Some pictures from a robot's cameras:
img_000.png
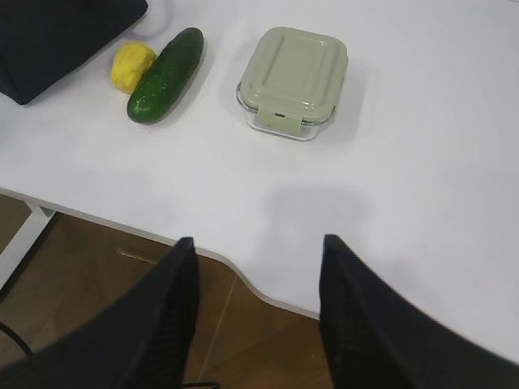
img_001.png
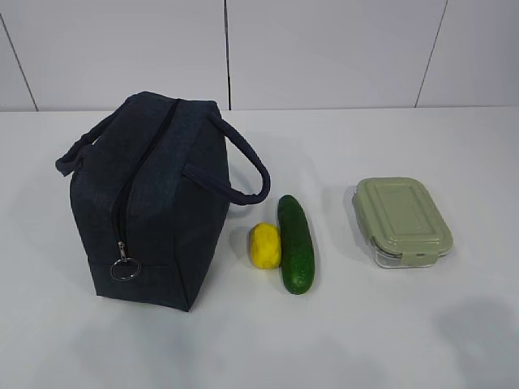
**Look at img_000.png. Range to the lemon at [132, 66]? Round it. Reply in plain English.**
Measured from the camera, the lemon at [132, 66] is 18 in away.

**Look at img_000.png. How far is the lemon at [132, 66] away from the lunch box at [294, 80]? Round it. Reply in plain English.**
The Euclidean distance from the lemon at [132, 66] to the lunch box at [294, 80] measures 7 in.

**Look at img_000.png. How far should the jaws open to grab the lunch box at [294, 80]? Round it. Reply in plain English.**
The true width of the lunch box at [294, 80] is 4 in.

